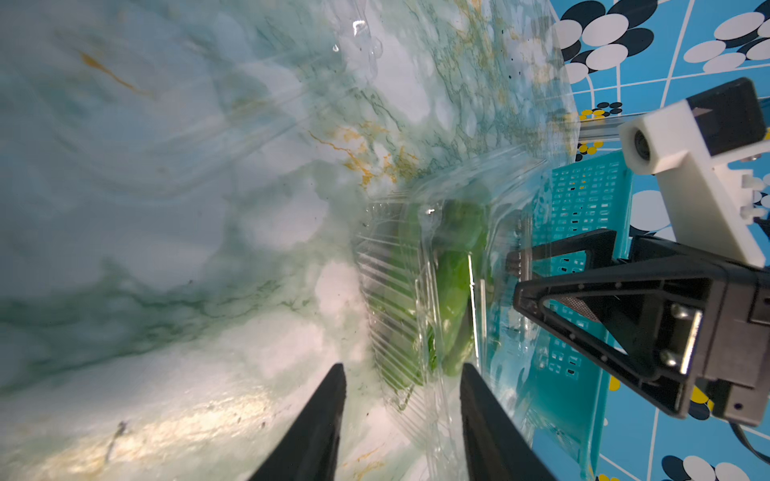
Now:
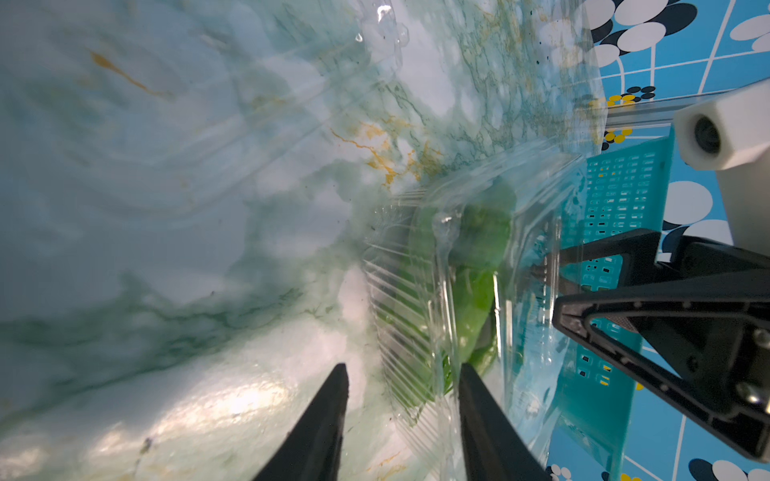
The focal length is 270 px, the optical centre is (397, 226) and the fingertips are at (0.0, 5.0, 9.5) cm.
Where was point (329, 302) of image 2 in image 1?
[306, 295]
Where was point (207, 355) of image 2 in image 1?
[184, 342]
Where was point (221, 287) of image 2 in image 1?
[199, 276]
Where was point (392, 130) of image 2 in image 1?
[368, 134]
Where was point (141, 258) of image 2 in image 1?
[122, 245]
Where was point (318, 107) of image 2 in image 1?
[295, 108]
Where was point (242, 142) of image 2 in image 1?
[221, 137]
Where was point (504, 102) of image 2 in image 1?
[478, 113]
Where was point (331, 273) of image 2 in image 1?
[309, 268]
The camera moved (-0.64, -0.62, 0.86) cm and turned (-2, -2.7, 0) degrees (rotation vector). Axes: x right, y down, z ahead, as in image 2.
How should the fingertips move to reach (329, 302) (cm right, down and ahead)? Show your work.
Match in image 1: (306, 295)
Lens distortion: small
Without the rotation = (306, 295) rotated by (2, 2.7, 0) degrees = (321, 284)
Parallax in y = 284 - 302 = -18 px
Pixels from centre = 284 - 226 = 58 px
Depth = (focal length · move down - pixels from centre · move ahead) / parallax = (270 · (-0.62) - 58 · 0.86) / (-18) = (-167.4 - 49.88) / (-18) = -217.28 / (-18) = 12.1 cm
Right of the camera ≈ -3.0 cm
Down from the camera ≈ 3.2 cm
From the fingertips = (right, down, depth) - fingertips = (-3.0, 3.2, 12.1) - (0.0, 5.0, 9.5) = (-3.0, -1.8, 2.6) cm
Would the fingertips close on that exact spot? no
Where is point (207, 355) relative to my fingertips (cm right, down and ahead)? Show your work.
Match in image 1: (184, 342)
Lens distortion: small
Without the rotation = (184, 342) rotated by (2, 2.7, 0) degrees = (207, 327)
Parallax in y = 327 - 355 = -28 px
Pixels from centre = 327 - 226 = 101 px
Depth = (focal length · move down - pixels from centre · move ahead) / parallax = (270 · (-0.62) - 101 · 0.86) / (-28) = (-167.4 - 86.86) / (-28) = -254.26 / (-28) = 9.1 cm
Right of the camera ≈ -6.4 cm
Down from the camera ≈ 4.1 cm
From the fingertips = (right, down, depth) - fingertips = (-6.4, 4.1, 9.1) - (0.0, 5.0, 9.5) = (-6.4, -0.9, -0.4) cm
Would the fingertips close on that exact spot? no
